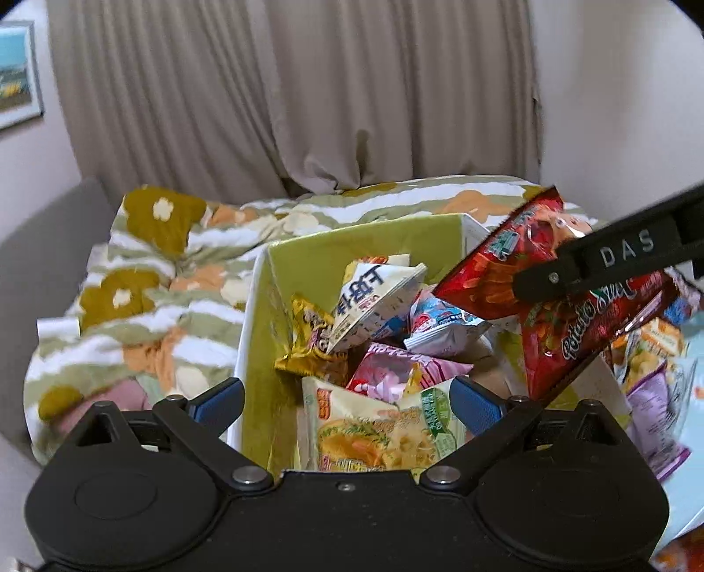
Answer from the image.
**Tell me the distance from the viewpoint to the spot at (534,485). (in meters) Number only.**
0.051

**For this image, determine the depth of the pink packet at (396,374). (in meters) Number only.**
0.264

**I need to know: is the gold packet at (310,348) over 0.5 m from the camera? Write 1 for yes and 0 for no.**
0

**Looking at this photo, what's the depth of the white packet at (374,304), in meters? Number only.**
0.288

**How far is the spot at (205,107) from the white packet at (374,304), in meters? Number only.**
1.271

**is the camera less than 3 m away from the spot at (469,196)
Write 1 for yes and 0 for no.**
1

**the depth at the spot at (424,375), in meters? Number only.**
0.261

